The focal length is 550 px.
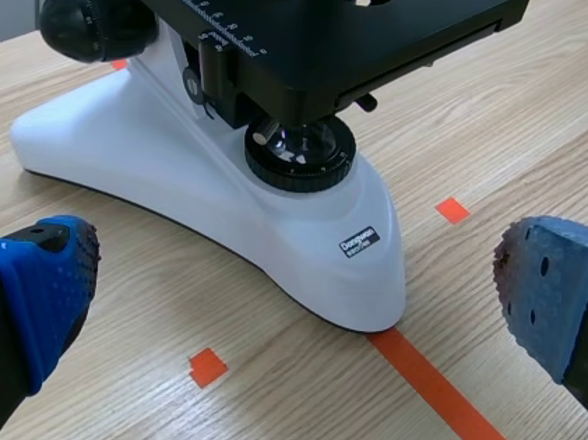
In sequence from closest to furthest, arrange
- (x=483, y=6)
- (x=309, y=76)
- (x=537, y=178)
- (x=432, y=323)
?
(x=309, y=76)
(x=483, y=6)
(x=432, y=323)
(x=537, y=178)

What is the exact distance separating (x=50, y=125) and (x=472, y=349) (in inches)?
12.29

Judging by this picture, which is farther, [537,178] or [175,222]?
[537,178]

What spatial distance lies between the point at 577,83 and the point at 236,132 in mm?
363

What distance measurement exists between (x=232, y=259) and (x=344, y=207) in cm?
9.2

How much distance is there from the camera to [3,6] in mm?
1366

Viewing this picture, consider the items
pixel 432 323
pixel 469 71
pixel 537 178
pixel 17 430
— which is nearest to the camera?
pixel 17 430

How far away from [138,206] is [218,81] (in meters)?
0.189

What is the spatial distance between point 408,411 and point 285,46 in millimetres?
214

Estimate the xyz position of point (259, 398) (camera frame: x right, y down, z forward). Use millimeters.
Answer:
(-20, 102, 309)

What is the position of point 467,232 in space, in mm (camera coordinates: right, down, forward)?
(123, 9, 403)

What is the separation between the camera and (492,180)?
439 mm

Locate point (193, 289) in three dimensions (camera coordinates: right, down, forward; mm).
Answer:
(-65, 45, 352)

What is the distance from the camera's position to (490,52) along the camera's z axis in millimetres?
552

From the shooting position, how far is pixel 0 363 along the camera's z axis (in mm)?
87

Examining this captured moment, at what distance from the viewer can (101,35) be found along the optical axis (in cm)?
30.5

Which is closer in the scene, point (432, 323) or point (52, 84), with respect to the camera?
point (432, 323)

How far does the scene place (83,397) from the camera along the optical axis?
0.982 ft

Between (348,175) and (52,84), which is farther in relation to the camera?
(52,84)

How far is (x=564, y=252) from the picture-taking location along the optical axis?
97 mm

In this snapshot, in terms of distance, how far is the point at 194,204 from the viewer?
0.342 m

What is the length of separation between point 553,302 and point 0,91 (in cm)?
48.8

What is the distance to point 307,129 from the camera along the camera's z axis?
31.4 cm
